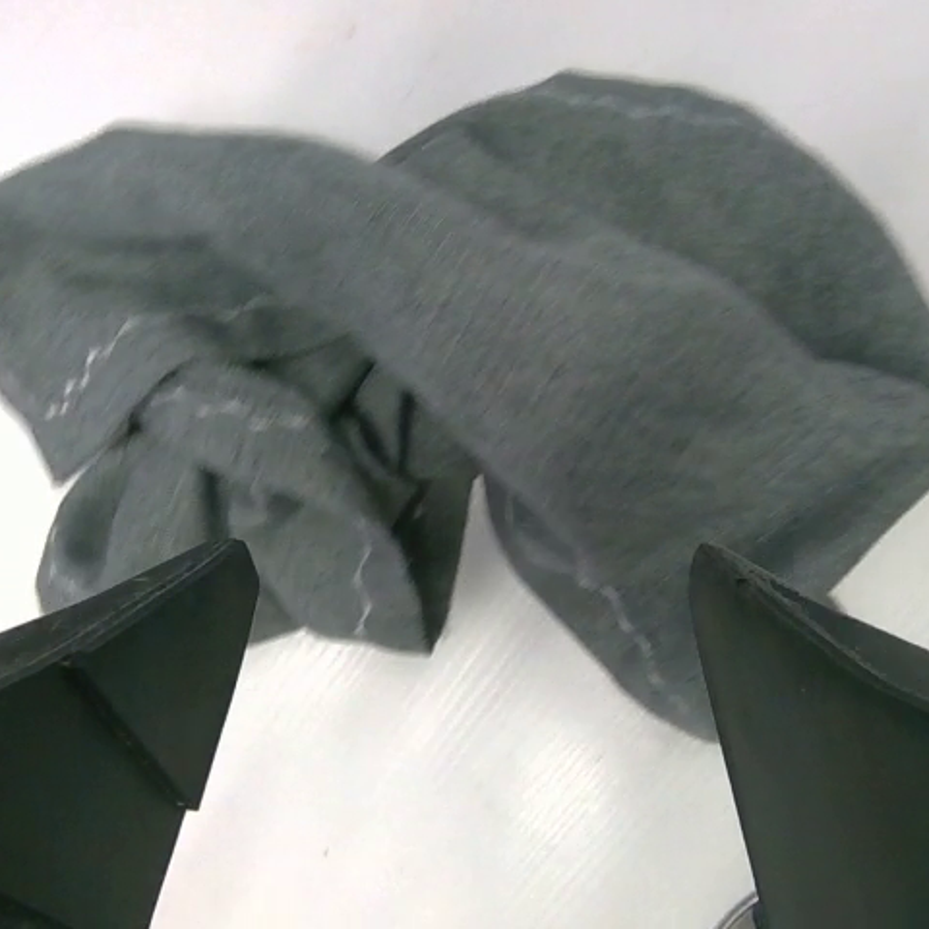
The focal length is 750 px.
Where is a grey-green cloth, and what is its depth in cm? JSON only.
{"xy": [602, 299], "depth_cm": 19.4}
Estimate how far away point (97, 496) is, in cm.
26.8
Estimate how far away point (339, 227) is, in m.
0.204
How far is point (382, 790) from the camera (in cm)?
30.0
